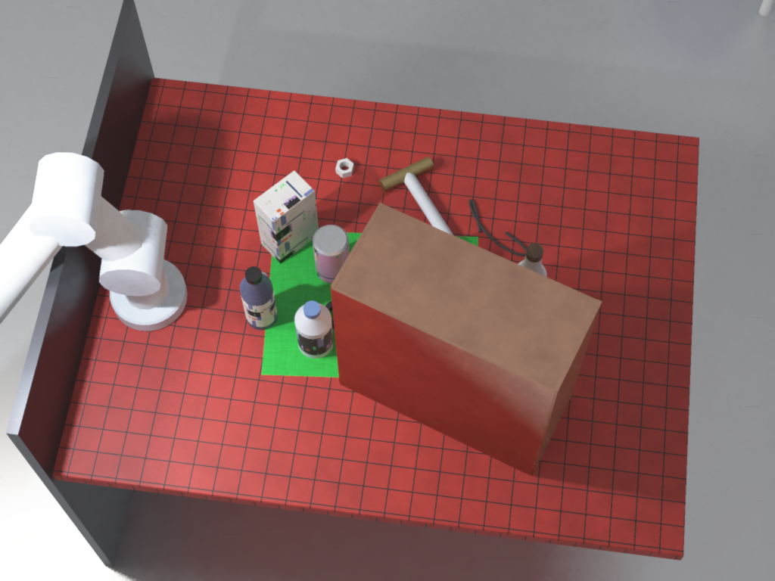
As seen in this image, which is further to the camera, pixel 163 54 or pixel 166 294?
pixel 163 54

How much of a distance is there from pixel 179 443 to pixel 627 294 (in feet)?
2.897

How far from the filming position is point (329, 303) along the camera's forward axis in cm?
254.2

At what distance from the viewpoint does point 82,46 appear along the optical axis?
3.573 meters

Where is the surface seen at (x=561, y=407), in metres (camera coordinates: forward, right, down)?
(2.346, 0.302, 0.203)

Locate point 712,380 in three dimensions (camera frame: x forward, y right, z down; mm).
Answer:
(3151, 757, 211)

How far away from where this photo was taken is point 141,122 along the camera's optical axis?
2.743 m

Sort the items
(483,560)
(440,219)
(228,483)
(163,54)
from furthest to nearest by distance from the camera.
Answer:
(163,54) > (483,560) > (440,219) > (228,483)

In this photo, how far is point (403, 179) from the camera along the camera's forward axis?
2659mm

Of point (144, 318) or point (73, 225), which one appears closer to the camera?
point (73, 225)

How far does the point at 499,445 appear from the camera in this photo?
7.744 ft

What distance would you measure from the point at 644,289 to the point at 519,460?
1.456 feet

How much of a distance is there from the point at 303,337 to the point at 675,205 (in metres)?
0.789

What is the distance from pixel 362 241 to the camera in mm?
2168

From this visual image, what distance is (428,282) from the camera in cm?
213.6

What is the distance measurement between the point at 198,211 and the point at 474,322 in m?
0.772

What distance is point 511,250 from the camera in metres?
2.608
